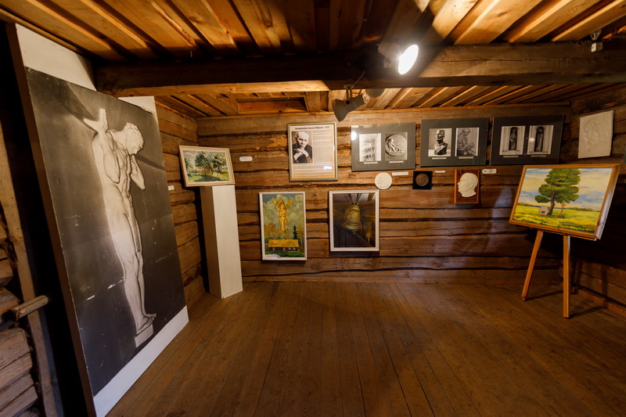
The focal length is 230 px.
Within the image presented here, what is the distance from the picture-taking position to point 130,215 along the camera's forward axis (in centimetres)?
201

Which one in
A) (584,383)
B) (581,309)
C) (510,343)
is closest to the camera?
(584,383)

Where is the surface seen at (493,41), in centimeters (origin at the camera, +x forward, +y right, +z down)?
(170, 136, -126)

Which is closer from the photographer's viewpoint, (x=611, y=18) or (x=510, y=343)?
(x=611, y=18)

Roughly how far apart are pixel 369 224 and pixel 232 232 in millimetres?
2089

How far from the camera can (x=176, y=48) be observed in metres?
1.69

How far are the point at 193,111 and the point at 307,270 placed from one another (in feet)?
9.49

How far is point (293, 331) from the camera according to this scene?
8.26 feet

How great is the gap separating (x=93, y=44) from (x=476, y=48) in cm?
278

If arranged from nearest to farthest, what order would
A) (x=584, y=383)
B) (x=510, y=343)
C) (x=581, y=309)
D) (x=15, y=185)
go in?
(x=15, y=185) → (x=584, y=383) → (x=510, y=343) → (x=581, y=309)

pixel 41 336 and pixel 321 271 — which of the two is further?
pixel 321 271

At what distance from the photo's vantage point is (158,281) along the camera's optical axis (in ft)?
7.45

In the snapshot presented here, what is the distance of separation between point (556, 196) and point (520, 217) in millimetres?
424

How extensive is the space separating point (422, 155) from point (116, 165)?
11.8 ft

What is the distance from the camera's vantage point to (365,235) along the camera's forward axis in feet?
11.6

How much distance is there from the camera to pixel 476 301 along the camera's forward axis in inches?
119

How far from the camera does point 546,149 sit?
3211mm

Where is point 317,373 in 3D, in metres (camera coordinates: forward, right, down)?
(1.98, 0.04, 1.45)

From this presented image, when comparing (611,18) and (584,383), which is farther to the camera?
(584,383)

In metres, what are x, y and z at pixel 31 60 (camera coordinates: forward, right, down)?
(1.38, -1.73, -0.91)

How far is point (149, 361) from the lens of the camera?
2143mm

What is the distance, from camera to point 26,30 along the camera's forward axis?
1.37 metres

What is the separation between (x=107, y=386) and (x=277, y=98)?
328 cm
